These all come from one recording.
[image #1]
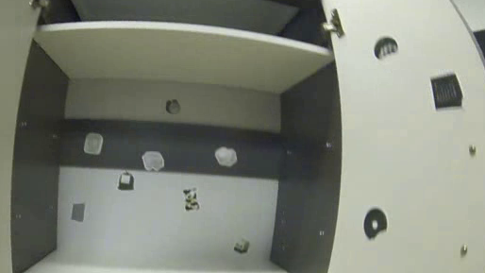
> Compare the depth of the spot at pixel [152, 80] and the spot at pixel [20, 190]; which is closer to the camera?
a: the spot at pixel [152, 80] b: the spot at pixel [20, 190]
b
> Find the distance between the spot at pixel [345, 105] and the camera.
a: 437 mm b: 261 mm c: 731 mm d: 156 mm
a
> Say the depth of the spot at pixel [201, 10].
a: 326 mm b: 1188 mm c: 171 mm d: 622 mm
d
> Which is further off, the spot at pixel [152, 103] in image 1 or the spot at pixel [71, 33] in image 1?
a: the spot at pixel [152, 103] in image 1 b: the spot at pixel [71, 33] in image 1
a
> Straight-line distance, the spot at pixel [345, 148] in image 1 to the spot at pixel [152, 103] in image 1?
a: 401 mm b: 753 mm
a
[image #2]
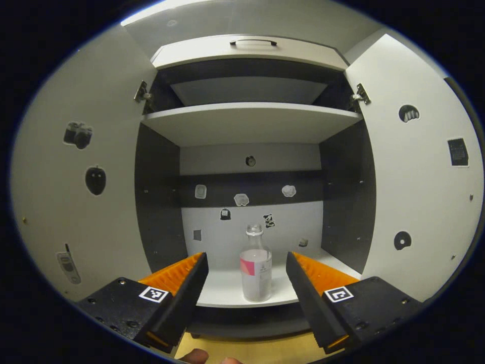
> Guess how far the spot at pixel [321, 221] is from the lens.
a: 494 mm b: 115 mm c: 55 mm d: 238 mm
a
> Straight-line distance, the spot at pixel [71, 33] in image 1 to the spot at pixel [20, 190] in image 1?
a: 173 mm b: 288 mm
b
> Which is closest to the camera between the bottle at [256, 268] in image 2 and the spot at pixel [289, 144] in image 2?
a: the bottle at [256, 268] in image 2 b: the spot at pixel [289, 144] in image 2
a
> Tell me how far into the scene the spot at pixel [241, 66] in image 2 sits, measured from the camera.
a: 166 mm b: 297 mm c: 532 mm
b
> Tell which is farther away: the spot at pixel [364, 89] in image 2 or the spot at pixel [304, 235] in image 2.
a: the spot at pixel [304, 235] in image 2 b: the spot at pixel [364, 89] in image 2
a
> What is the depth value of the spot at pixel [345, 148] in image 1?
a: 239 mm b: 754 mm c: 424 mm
c
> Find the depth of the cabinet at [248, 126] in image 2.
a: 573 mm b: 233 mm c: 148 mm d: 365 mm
d
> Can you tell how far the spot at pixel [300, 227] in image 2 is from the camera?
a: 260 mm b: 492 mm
b
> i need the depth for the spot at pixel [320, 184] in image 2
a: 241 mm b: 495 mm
b
